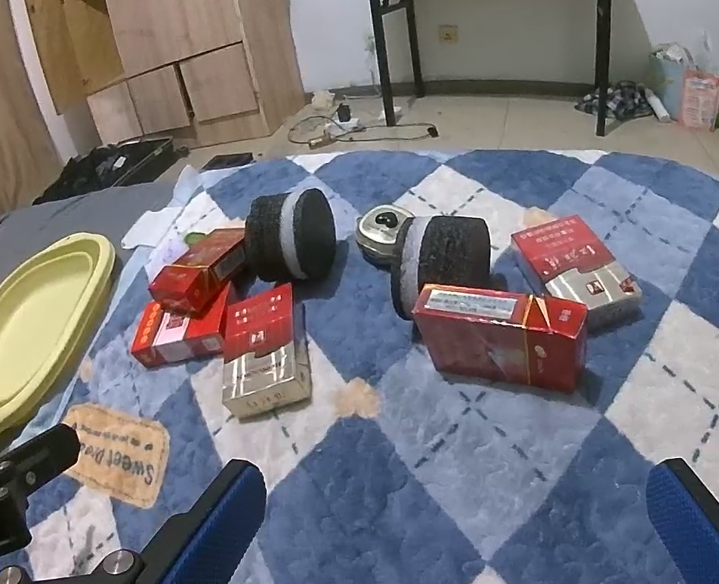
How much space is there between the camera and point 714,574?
2.32 inches

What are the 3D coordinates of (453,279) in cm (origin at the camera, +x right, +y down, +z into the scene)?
(5.7, -0.8, 28.5)

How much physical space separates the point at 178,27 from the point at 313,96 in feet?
2.707

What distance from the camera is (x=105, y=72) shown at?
2.107m

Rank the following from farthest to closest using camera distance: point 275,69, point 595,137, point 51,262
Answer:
point 275,69
point 595,137
point 51,262

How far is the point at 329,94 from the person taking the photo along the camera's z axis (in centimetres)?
225.1

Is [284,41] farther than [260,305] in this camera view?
Yes

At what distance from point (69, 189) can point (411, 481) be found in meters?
2.255

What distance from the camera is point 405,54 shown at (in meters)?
2.103

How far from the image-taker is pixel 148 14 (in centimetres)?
180.5

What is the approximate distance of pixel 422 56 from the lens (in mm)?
2104

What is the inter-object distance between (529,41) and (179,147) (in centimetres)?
176.6

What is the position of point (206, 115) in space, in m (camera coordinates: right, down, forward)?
(-0.768, -0.851, 2.115)

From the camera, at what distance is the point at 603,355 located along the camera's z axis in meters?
0.277

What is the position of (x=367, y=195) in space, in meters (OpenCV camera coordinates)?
(0.006, -0.100, 0.486)

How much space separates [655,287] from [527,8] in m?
2.019

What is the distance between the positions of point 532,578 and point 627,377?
5.53 inches

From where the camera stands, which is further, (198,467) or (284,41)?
(284,41)

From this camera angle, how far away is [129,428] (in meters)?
0.359

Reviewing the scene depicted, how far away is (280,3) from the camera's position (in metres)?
2.014

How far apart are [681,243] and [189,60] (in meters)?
2.202

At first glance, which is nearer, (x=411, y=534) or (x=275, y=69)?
(x=411, y=534)

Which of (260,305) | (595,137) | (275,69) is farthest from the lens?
(275,69)
